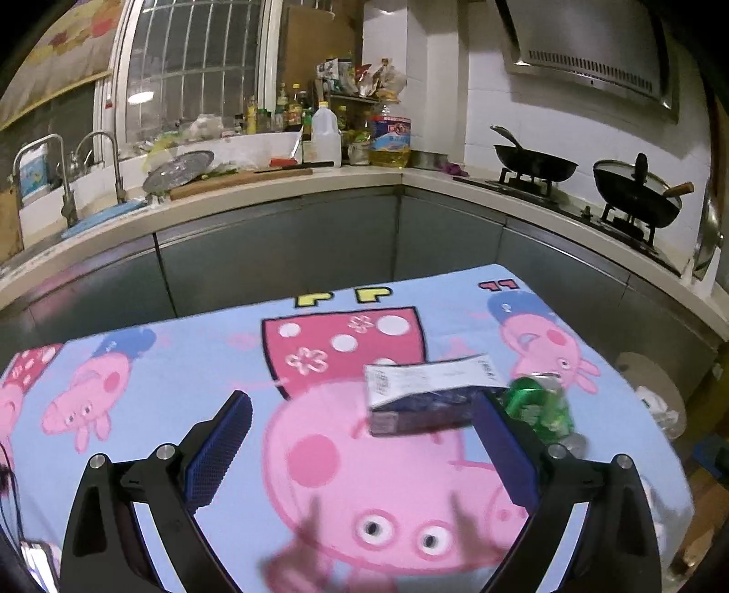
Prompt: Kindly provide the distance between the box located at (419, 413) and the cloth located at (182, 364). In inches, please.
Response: 10.6 inches

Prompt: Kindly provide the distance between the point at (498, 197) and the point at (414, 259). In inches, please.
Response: 15.4 inches

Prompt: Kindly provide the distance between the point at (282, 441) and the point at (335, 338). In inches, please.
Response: 5.6 inches

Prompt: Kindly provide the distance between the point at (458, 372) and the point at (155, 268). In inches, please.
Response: 24.1 inches

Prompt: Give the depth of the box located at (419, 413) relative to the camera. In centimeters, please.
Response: 20.7 centimeters

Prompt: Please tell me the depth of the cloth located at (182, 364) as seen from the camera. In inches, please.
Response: 11.1 inches

